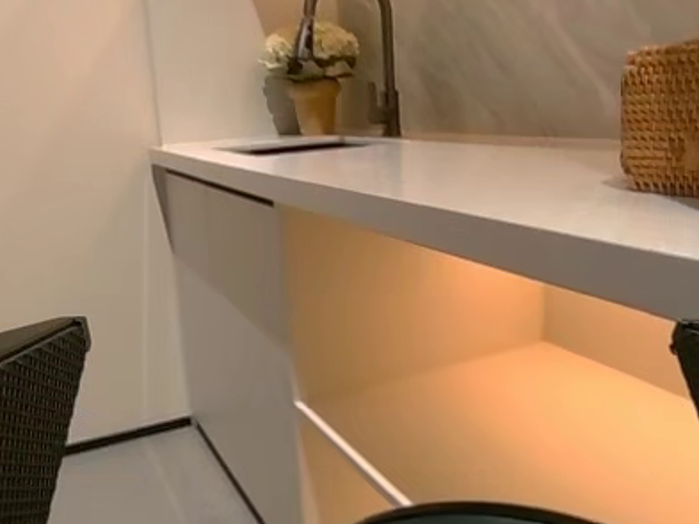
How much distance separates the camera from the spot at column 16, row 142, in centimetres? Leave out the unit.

150.4

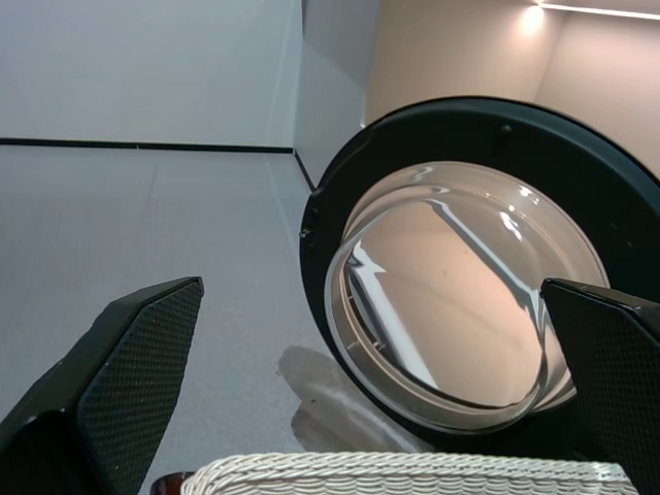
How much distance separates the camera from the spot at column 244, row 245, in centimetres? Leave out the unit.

114.5

